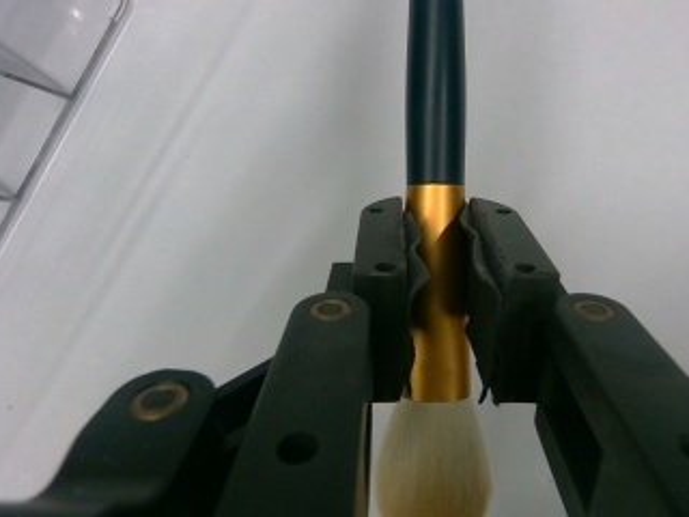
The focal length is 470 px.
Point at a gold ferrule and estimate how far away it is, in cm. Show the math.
Position in the image: (440, 375)
Opposite edges: (437, 184), (440, 401)
Apparent size = √((440 − 437)² + (401 − 184)²) = 217 px
Actual size ≈ 4.6 cm
Depth = focal length × actual size ÷ apparent size = 470 × 4.6 ÷ 217 = 10.0 cm
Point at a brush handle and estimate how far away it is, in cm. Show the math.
Position in the image: (433, 104)
Opposite edges: (408, 92), (463, 92)
Apparent size = 463 − 408 = 55 px
Actual size ≈ 1.1 cm
Depth = focal length × actual size ÷ apparent size = 470 × 1.1 ÷ 55 = 9.4 cm
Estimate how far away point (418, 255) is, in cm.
9.9
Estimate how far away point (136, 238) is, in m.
0.164
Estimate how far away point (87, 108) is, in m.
0.163
